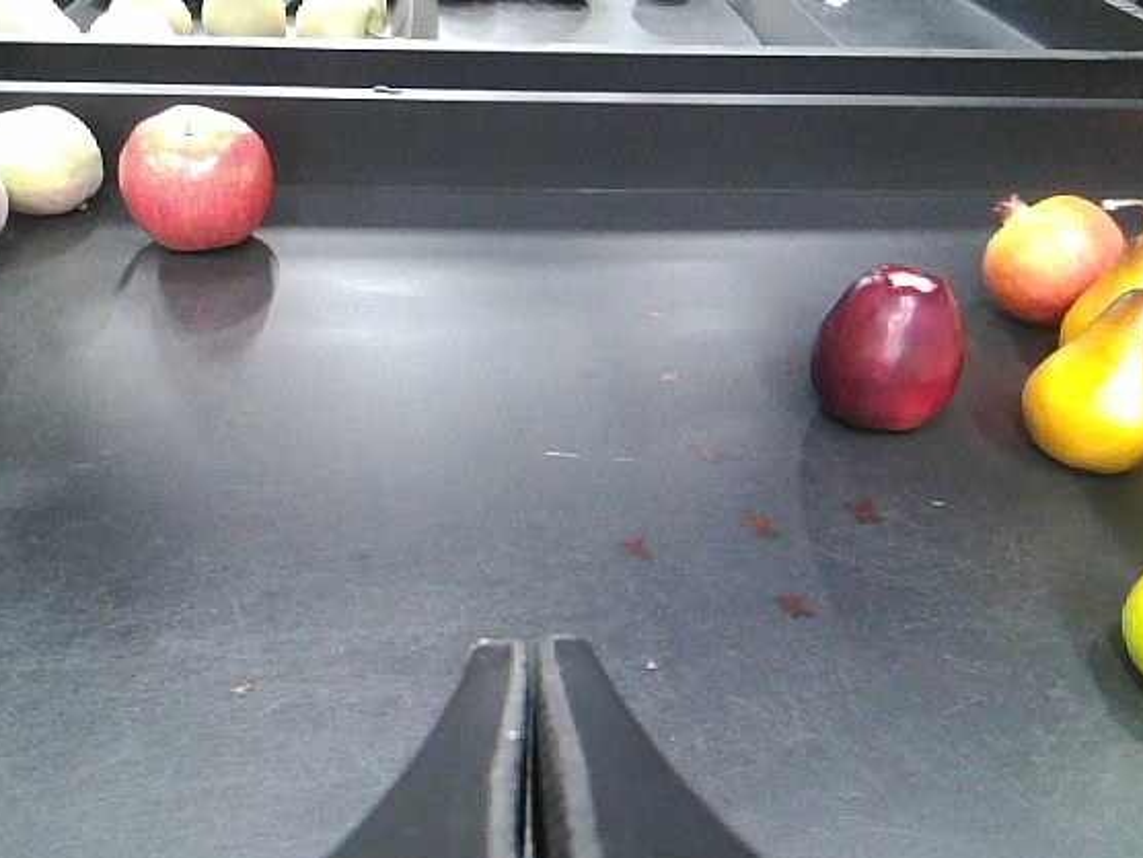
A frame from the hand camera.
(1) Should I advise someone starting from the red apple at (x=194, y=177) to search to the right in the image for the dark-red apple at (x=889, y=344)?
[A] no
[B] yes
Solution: B
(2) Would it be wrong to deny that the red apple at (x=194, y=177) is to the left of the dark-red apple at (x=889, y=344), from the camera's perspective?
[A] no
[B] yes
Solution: B
